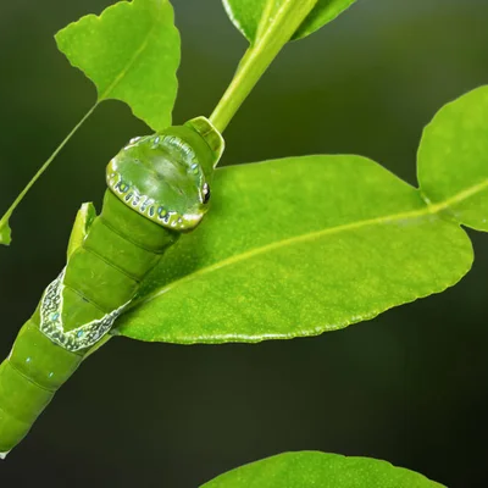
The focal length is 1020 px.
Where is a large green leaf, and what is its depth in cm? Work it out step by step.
Pixel: (297, 254)
Edges: (121, 317), (458, 225)
Apparent size = √((458 − 121)² + (317 − 225)²) = 349 px
Real size ≈ 3.8 cm
Depth = focal length × real size ÷ apparent size = 1020 × 3.8 ÷ 349 = 11.1 cm
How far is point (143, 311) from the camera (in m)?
0.111
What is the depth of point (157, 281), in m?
0.113
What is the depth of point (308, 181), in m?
0.114
